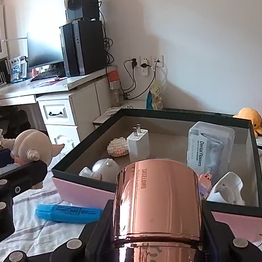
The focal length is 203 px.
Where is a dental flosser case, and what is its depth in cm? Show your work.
Pixel: (208, 146)
Edges: (187, 149), (230, 157)
Size in the image = sqrt((230 - 187)^2 + (157 - 149)^2) = 44 px
Real size: about 5.9 cm
Distance = focal length * real size / size in the image = 203 * 5.9 / 44 = 27.2 cm
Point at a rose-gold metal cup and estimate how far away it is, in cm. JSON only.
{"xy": [157, 202], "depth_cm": 8.8}
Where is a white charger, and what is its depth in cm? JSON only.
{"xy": [138, 143], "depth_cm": 33.0}
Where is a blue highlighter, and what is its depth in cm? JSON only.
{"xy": [66, 211], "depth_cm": 25.1}
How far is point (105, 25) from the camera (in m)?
1.26
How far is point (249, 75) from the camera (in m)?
1.15
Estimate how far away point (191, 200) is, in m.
0.09
